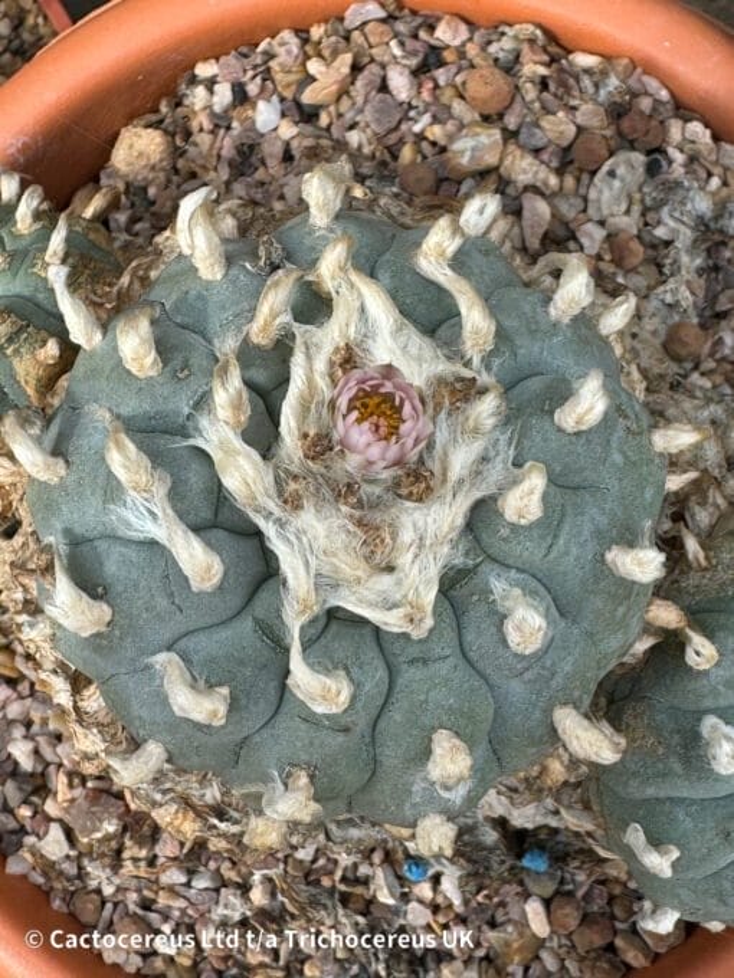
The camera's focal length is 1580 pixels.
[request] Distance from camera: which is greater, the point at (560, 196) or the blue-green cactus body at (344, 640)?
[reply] the point at (560, 196)
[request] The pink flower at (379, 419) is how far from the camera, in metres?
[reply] ~0.223m
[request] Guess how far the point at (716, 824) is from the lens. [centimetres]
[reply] ~26.8cm
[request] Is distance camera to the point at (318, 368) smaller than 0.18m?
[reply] no
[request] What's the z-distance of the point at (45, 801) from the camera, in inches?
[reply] ~13.6in
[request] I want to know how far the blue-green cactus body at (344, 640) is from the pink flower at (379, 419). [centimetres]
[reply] ~3.7cm
